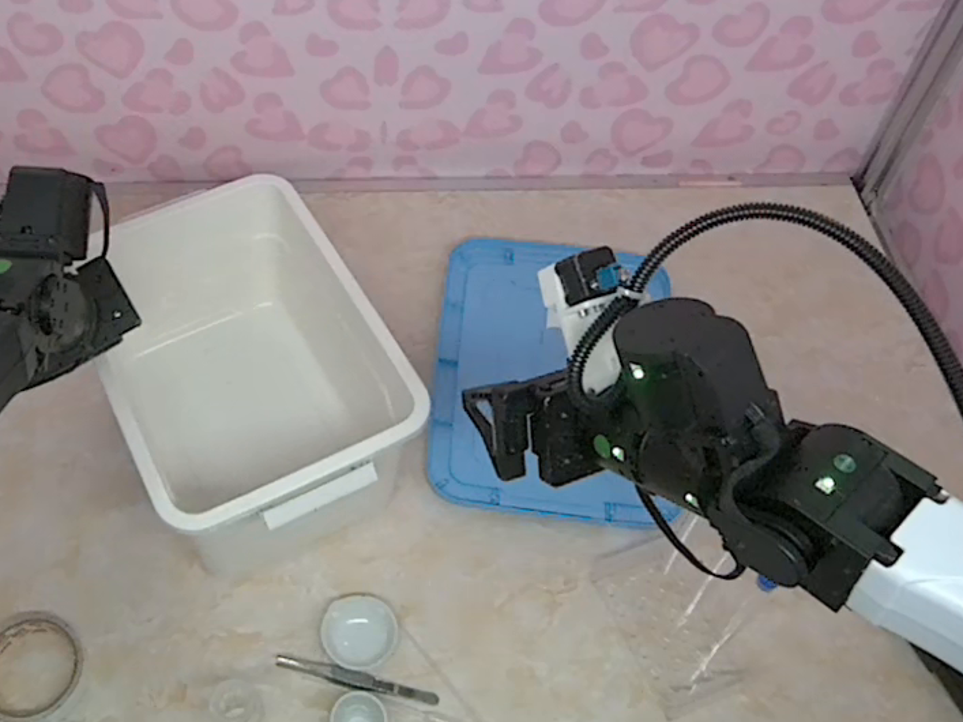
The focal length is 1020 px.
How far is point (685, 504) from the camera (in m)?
0.583
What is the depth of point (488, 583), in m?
0.921
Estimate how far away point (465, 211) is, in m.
1.216
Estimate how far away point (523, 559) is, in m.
0.935
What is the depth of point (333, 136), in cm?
121.4
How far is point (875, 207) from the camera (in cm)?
127.0
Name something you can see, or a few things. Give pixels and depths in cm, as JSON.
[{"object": "small white ceramic dish", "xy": [358, 719], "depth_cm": 83.2}, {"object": "glass stirring rod", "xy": [424, 650], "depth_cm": 88.0}]
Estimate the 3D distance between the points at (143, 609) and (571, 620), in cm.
37.8
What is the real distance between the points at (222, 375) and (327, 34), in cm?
38.4
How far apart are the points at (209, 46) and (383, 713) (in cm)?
69.5
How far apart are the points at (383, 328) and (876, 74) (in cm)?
68.5
